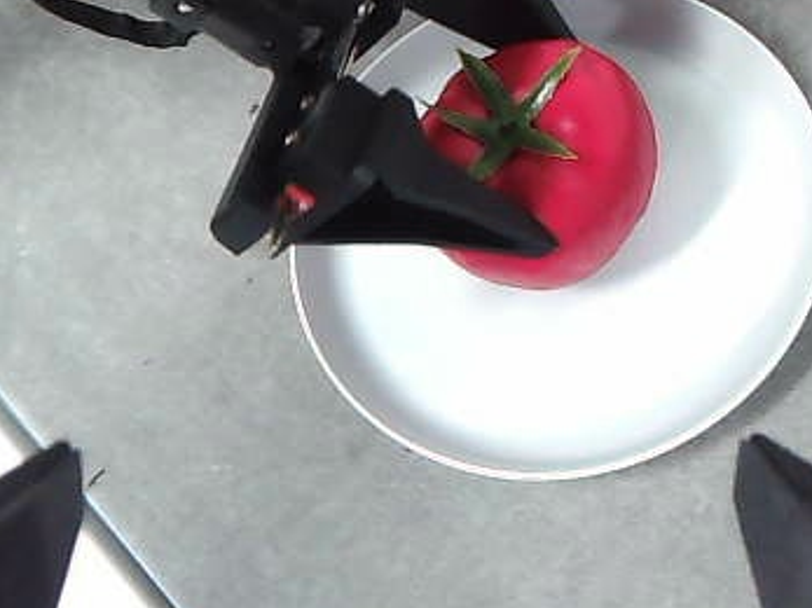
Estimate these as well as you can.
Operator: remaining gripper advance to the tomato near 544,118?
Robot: approx. 203 millimeters
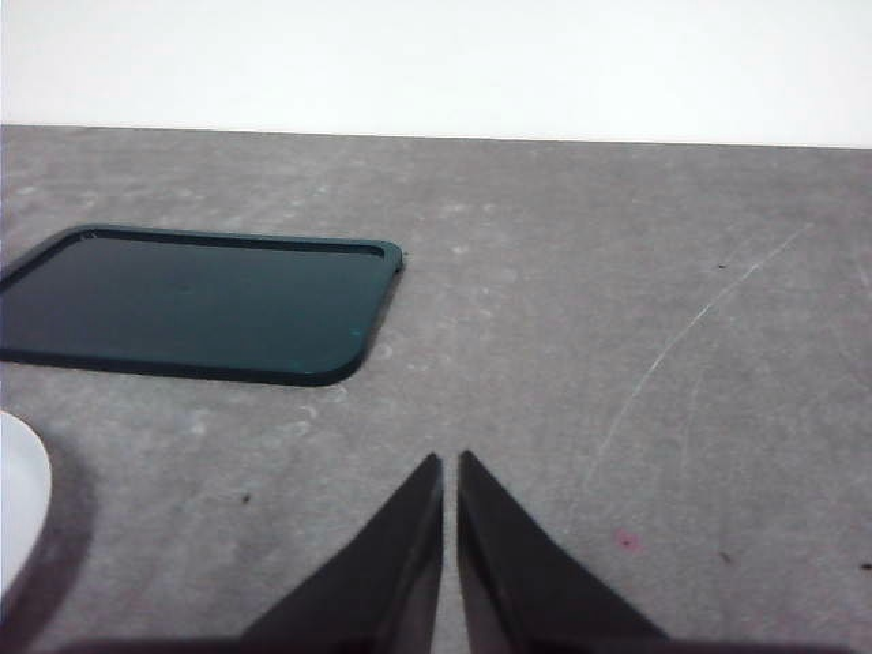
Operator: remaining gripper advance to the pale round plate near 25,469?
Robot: approx. 122 millimeters
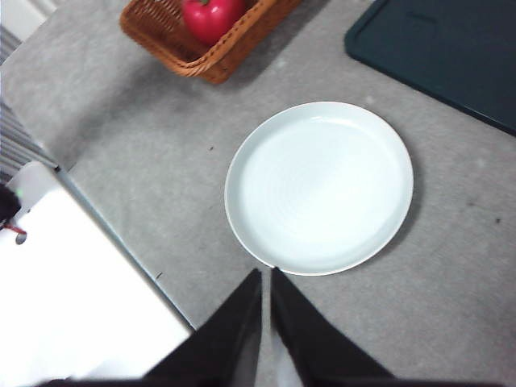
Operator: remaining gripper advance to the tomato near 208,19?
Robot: approx. 402 millimeters
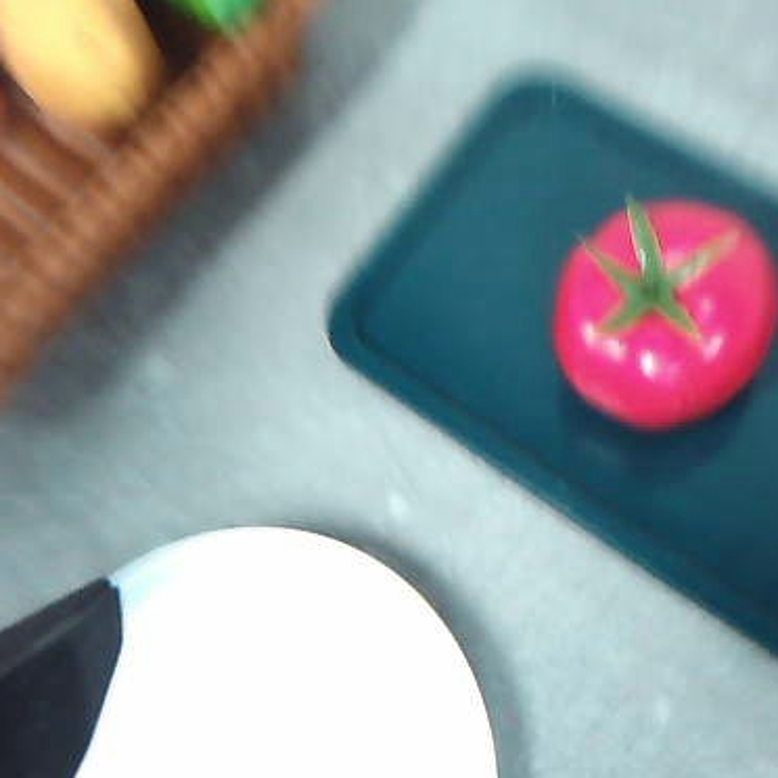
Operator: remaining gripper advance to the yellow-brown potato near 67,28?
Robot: approx. 314 millimeters
